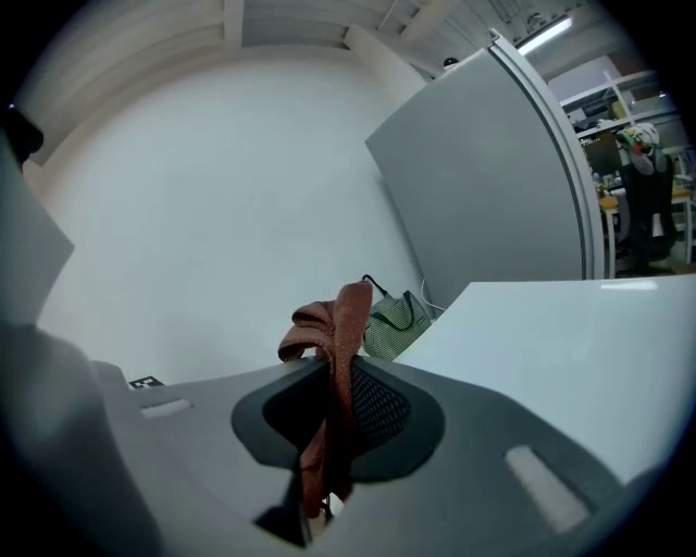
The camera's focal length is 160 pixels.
Depth estimate for the cloth located at (335, 327), please.
Options: 44 centimeters | 11 centimeters | 5 centimeters | 22 centimeters
11 centimeters

Guess how far pixel (447, 283) is from the lens.
Options: 51 centimeters | 24 centimeters
51 centimeters

Estimate how far from the lens pixel (261, 175) is.
Options: 50 centimeters | 106 centimeters | 11 centimeters | 24 centimeters
50 centimeters

checking depth order, pixel (449, 300) or pixel (334, 128) nearer the camera?
Options: pixel (449, 300) | pixel (334, 128)
pixel (449, 300)

pixel (332, 173) further from lens than pixel (446, 284)
Options: Yes | No
Yes

Does pixel (318, 155) fall at a range of less than 27 centimeters from the camera?
Options: No | Yes
No

Please determine how far apart pixel (261, 175) and the cloth located at (335, 327) are.
Options: 63 centimeters | 92 centimeters
63 centimeters

